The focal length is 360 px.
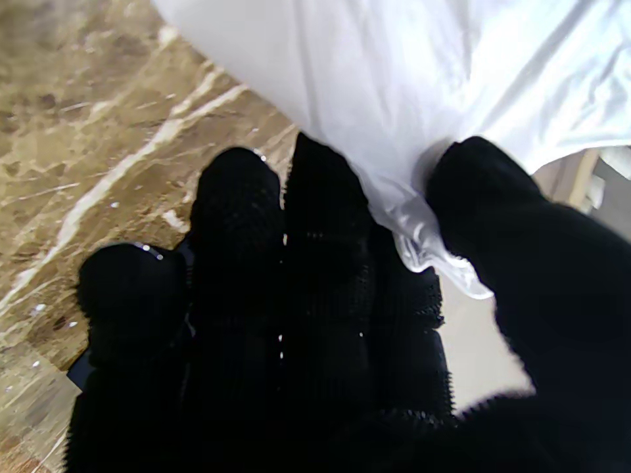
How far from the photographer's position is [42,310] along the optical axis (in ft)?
0.496

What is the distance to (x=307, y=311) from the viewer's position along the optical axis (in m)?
0.084

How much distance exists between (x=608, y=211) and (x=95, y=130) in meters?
1.000

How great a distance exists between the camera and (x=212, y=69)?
0.479 ft

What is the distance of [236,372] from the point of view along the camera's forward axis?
80 millimetres

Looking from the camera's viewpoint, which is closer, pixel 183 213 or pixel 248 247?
pixel 248 247

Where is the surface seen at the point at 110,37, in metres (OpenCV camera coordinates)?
(-0.057, -0.055, 0.099)

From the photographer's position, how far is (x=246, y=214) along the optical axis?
7.9cm

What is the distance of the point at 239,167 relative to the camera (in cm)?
8.1

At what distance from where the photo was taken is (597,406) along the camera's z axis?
4.7 centimetres

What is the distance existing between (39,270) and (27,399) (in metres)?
0.100

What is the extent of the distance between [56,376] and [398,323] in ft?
0.660

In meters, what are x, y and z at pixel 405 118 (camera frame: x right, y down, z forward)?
(0.025, -0.032, 0.098)

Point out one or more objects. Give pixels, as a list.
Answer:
- glove [420, 86]

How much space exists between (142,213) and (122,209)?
0.055ft

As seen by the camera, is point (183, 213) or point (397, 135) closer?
point (397, 135)

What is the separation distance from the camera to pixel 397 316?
0.100 m
